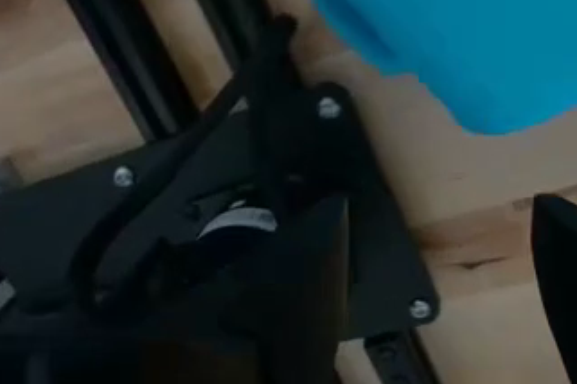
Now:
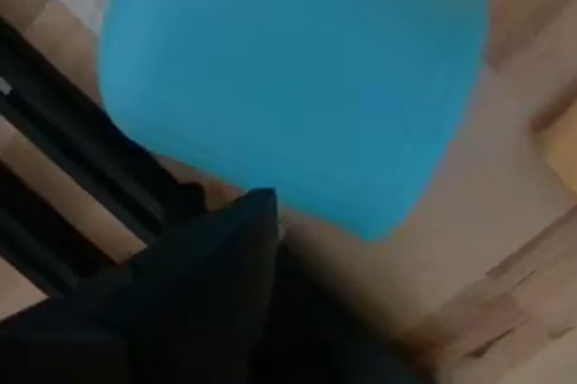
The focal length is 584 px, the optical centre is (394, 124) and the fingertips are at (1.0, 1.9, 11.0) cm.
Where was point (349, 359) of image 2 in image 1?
[366, 230]
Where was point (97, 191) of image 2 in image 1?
out of view
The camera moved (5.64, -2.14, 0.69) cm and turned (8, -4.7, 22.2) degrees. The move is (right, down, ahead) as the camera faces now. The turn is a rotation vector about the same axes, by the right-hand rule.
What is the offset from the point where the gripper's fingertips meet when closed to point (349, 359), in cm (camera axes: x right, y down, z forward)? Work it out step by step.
Match in image 1: (366, 230)
Lens distortion: small
Corrected for the turn = (366, 230) rotated by (-8, 4.7, -22.2) degrees = (472, 309)
Shift in x = 472 - 349 = 123 px
Pixels from centre = 472 - 394 = 78 px
Depth = (focal length * move right - pixels from centre * move ahead) / shift = (584 * 5.64 - 78 * 0.69) / 123 = (3293.76 - 53.82) / 123 = 3239.94 / 123 = 26.3 cm
Right of the camera = (x - centre x) * depth / focal length = (349 - 394) * 26.3 / 584 = -2.0 cm
Down from the camera = (y - centre y) * depth / focal length = (359 - 124) * 26.3 / 584 = 10.6 cm
Offset = (right, down, depth) - fingertips = (-2.0, 10.6, 26.3) - (1.0, 1.9, 11.0) = (-3.0, 8.7, 15.3) cm
Between the fingers? no
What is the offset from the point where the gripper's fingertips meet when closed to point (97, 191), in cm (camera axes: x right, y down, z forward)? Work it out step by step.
Match in image 1: out of view, so can't triangulate
Depth: about 25.3 cm
Right of the camera = (x - centre x) * depth / focal length = (97 - 394) * 25.3 / 584 = -12.9 cm
Down from the camera = (y - centre y) * depth / focal length = (191 - 124) * 25.3 / 584 = 2.9 cm
Offset = (right, down, depth) - fingertips = (-12.9, 2.9, 25.3) - (1.0, 1.9, 11.0) = (-13.9, 1.0, 14.3) cm
Between the fingers? no
